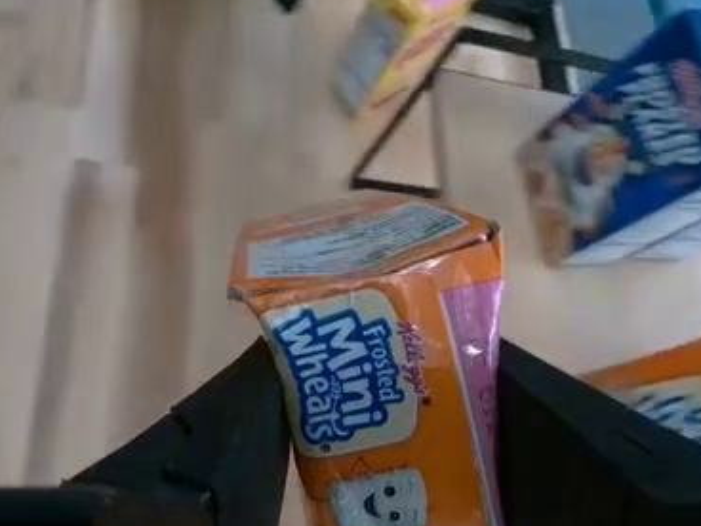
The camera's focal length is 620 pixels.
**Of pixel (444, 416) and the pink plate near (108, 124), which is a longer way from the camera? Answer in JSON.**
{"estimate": null}

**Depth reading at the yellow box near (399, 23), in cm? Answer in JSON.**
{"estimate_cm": 42.6}

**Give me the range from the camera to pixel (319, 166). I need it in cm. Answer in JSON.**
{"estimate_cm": 48.8}

